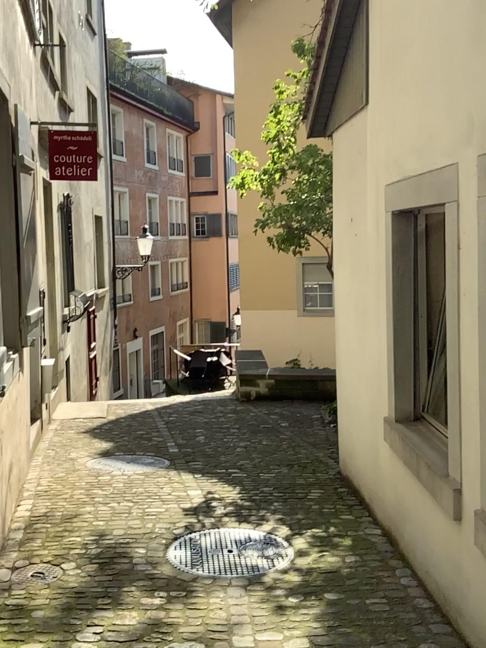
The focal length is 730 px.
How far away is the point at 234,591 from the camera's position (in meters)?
3.64

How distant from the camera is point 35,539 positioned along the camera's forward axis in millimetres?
4435

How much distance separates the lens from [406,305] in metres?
4.23

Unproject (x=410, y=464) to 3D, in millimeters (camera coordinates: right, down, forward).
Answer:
(848, 708, 3805)

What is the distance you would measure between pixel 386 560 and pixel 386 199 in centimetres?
194

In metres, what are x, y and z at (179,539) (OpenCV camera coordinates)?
(-0.37, 1.27, 4.40)

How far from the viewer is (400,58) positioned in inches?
146

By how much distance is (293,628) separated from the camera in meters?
3.20

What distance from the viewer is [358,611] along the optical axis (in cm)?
338

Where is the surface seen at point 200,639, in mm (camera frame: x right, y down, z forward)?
(-176, 1291, 3084)

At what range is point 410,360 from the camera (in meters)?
4.26

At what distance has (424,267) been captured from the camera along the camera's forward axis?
414 cm

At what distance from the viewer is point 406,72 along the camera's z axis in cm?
359

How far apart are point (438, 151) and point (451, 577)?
181 centimetres
